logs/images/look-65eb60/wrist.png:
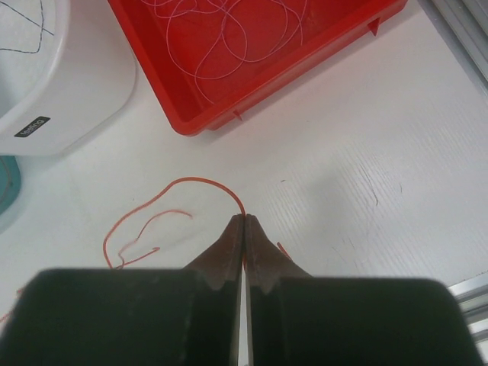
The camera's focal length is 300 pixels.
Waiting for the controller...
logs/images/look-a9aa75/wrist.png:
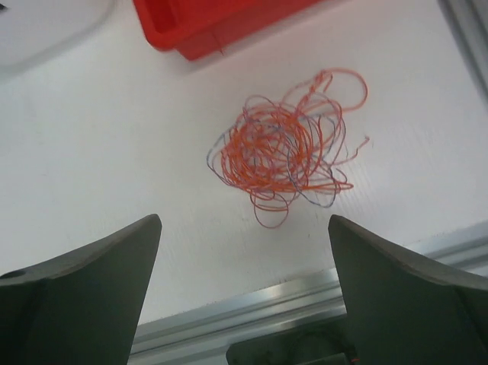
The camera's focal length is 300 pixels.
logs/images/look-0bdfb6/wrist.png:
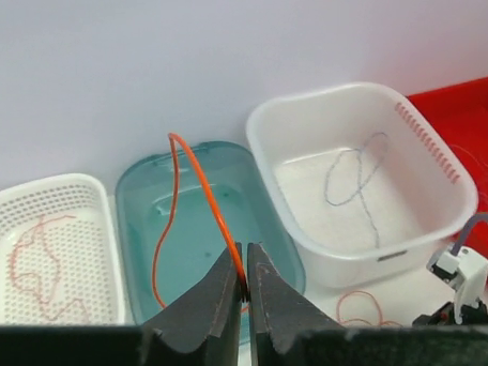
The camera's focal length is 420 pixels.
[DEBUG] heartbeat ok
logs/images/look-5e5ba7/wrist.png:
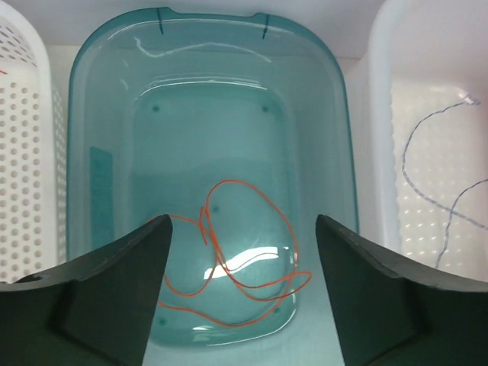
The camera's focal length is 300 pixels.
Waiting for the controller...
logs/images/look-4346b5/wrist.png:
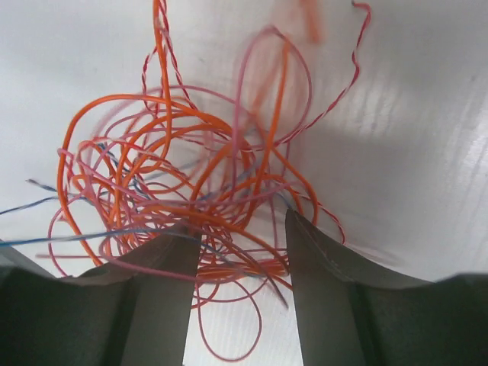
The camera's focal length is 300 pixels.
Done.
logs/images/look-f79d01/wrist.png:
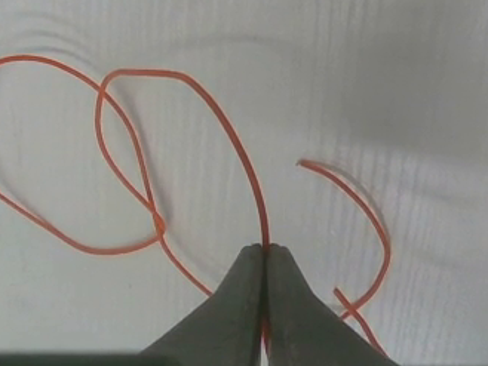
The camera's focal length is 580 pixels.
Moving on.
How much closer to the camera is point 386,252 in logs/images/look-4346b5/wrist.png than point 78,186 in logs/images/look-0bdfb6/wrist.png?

60.3 cm

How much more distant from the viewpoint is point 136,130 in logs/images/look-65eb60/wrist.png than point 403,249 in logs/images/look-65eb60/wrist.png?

9.7 cm

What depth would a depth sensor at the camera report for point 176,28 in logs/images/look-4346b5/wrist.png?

16.7 cm

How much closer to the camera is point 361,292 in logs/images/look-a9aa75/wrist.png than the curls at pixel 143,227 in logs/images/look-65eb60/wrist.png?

30.9 cm

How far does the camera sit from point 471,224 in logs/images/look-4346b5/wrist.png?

12.6 cm

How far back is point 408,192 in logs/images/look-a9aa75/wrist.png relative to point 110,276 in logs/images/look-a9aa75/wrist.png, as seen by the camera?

23.5 cm

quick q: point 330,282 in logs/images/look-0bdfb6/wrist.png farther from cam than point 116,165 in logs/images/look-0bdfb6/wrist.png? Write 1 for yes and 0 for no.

0

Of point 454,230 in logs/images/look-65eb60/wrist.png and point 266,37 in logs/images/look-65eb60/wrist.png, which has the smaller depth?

Point 454,230 in logs/images/look-65eb60/wrist.png

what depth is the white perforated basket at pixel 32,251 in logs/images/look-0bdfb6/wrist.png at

73.4 cm

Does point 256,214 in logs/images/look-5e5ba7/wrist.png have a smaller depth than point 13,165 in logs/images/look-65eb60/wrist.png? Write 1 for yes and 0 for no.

1

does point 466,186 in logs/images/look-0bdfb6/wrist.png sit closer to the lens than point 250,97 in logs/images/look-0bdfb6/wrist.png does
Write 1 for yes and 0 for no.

1

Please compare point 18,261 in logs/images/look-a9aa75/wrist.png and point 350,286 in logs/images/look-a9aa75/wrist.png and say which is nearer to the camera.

Point 350,286 in logs/images/look-a9aa75/wrist.png

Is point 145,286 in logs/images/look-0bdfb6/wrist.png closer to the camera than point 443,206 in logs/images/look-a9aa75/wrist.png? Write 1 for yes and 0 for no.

0

